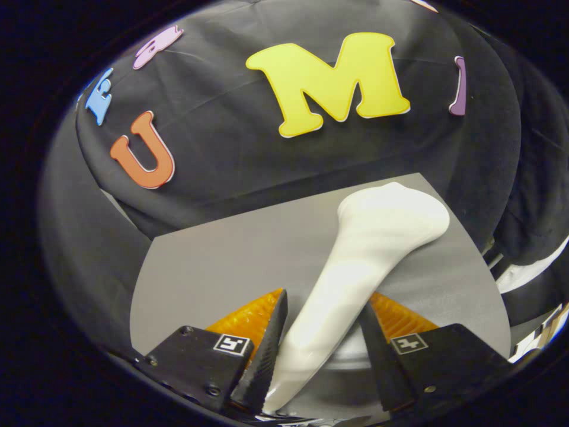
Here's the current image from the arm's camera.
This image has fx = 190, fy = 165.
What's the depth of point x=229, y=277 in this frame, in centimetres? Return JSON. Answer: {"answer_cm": 19.6}
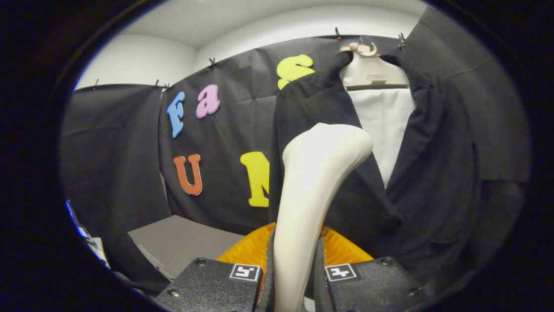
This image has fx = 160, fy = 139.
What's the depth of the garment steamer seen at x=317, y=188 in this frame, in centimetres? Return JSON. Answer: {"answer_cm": 11.5}
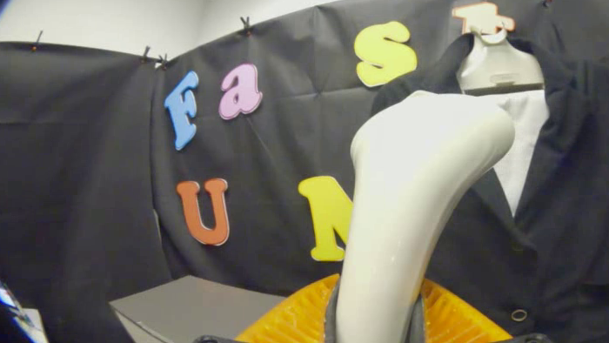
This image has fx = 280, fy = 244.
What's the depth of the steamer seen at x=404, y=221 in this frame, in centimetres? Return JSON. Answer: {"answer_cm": 11.0}
